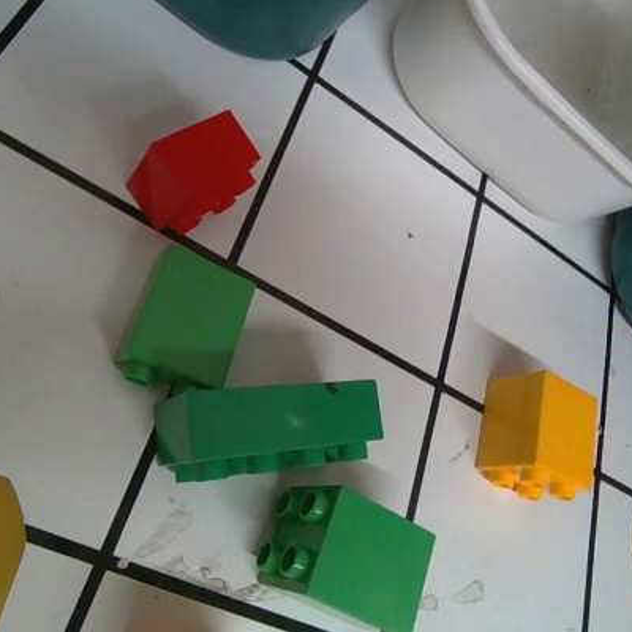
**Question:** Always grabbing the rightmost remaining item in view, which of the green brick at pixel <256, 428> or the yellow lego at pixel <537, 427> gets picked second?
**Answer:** The green brick

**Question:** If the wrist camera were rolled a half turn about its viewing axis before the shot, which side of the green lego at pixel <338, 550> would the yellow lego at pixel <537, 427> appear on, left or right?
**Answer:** Left

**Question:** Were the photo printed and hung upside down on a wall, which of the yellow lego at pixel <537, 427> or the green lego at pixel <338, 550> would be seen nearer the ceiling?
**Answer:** The green lego

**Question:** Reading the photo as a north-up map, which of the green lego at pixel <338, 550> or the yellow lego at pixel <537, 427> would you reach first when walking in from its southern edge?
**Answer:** The green lego

